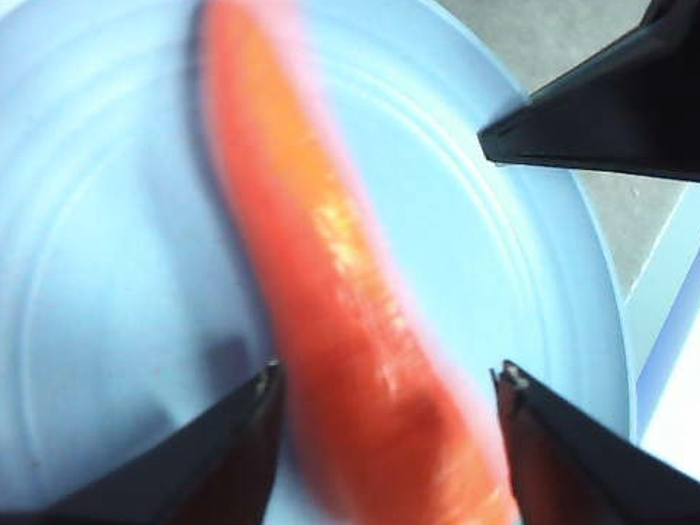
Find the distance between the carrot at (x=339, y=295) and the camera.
~165 mm
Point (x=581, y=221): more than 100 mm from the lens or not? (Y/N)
Y
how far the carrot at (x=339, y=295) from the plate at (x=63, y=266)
~66 mm
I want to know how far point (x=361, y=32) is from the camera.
~192 mm
